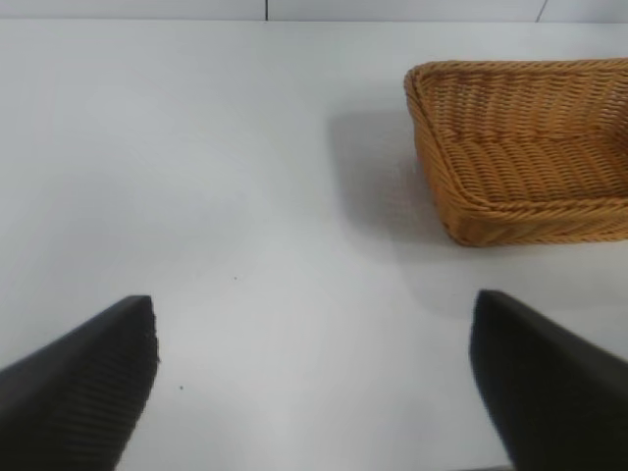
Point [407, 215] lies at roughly 477 mm from the camera.
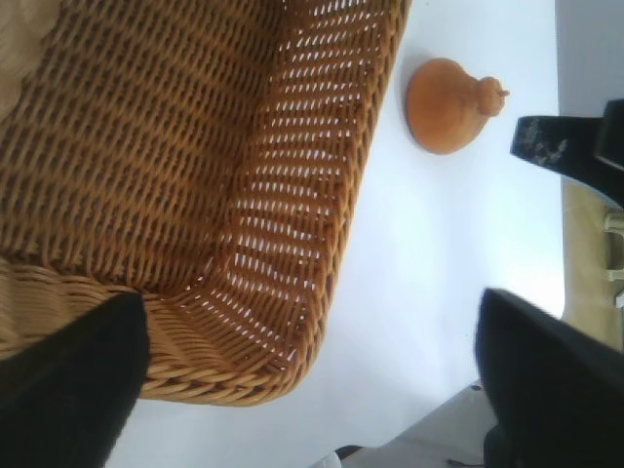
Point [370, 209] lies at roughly 426 mm from the camera.
